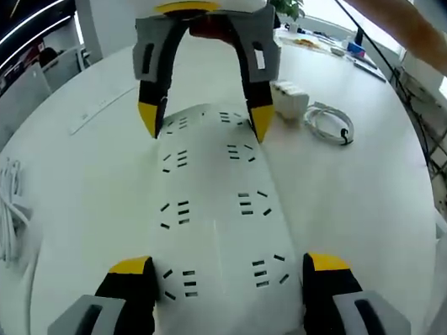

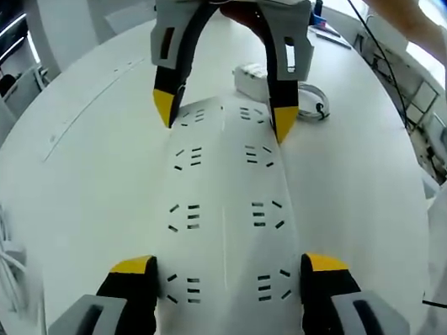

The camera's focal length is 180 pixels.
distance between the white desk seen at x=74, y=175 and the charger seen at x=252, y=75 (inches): 10
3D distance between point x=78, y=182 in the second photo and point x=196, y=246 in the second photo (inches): 6
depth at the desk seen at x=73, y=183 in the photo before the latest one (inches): 6
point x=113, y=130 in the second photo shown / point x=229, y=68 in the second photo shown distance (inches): 8
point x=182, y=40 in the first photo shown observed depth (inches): 22
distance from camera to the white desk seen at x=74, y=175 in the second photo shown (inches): 6
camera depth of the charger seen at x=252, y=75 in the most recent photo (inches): 7
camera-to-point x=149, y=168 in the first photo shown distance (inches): 7
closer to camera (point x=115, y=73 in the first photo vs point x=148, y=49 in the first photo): point x=148, y=49 in the first photo
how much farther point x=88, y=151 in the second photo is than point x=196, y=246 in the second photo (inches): 3
